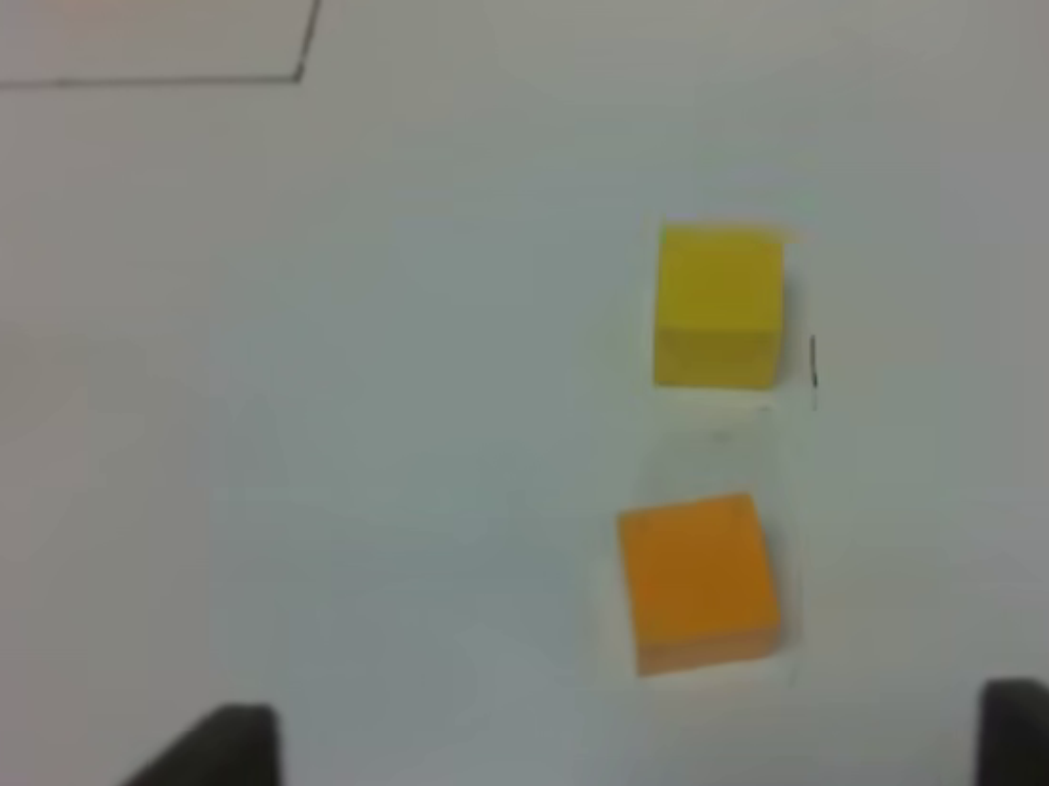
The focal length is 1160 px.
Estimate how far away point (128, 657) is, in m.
0.359
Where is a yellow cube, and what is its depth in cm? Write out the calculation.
Location: (722, 307)
Opposite edges: (716, 387), (722, 225)
Span in the image = √((722 - 716)² + (387 - 225)²) = 162 px
Real span ≈ 5.3 cm
Distance = focal length · real span / span in the image = 1160 · 5.3 / 162 = 38.0 cm
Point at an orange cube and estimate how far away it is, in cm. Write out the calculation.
Location: (699, 581)
Opposite edges: (687, 503), (713, 663)
Span in the image = √((713 - 687)² + (663 - 503)²) = 162 px
Real span ≈ 4.8 cm
Distance = focal length · real span / span in the image = 1160 · 4.8 / 162 = 34.4 cm
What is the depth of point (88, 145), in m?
0.458
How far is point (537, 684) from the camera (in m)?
0.350
